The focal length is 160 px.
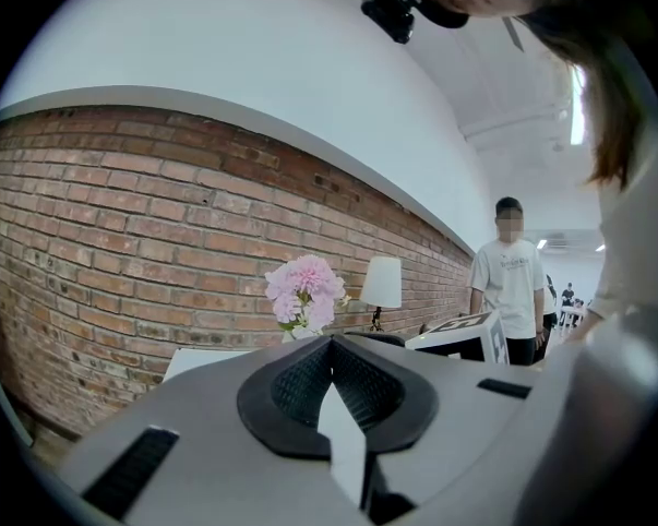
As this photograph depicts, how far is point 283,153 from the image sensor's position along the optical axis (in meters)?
0.493

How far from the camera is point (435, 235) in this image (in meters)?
1.089

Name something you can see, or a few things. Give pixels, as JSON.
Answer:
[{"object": "vase", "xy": [301, 335]}]

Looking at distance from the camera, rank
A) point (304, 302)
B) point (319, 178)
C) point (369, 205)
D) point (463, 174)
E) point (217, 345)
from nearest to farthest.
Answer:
point (304, 302)
point (217, 345)
point (319, 178)
point (369, 205)
point (463, 174)

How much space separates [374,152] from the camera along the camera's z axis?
1.695 ft

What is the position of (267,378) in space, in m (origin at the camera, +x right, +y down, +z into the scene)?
(-0.027, 0.050, 0.061)

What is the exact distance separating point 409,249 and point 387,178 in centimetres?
48.4

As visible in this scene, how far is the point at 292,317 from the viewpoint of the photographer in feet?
0.719

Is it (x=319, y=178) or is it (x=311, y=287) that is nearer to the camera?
(x=311, y=287)

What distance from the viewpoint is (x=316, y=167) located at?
56.3 cm

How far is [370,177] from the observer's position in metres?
0.579

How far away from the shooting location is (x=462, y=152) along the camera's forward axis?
116.1 centimetres

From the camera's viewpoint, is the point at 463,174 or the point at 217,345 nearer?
the point at 217,345

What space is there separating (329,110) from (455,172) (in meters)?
1.173

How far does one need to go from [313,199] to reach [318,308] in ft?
1.477

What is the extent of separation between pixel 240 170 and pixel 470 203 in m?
1.838

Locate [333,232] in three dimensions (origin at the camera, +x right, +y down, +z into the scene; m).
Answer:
(0.016, -0.115, 0.621)

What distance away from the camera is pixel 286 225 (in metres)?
0.525
